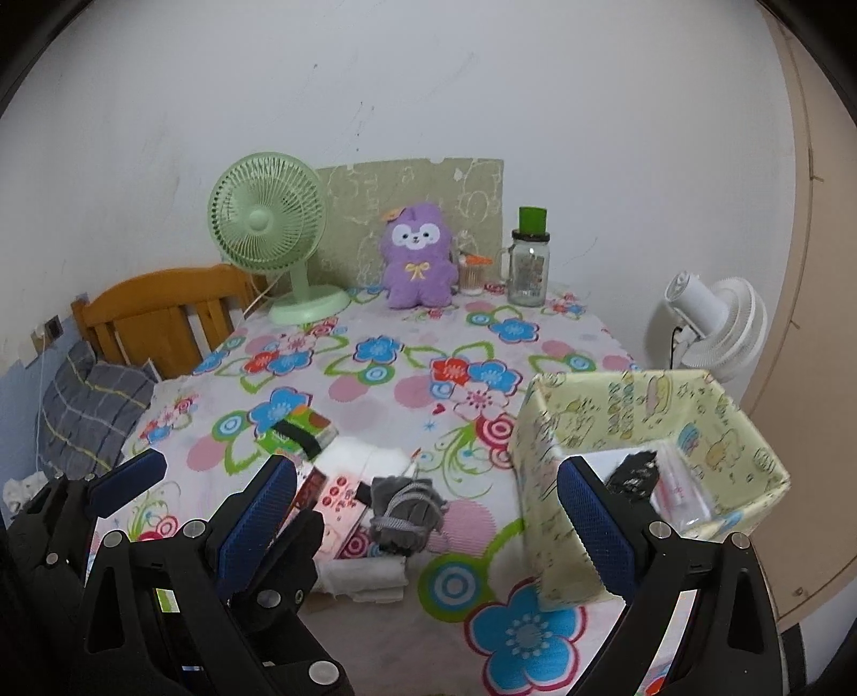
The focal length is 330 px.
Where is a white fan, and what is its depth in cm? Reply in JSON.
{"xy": [709, 344], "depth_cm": 54.9}
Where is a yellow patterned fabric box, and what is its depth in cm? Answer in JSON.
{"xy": [569, 414], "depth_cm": 25.2}
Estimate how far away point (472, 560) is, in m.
0.216
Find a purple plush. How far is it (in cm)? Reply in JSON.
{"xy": [421, 274], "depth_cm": 58.2}
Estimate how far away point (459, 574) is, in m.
0.207
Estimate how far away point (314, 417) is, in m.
0.328
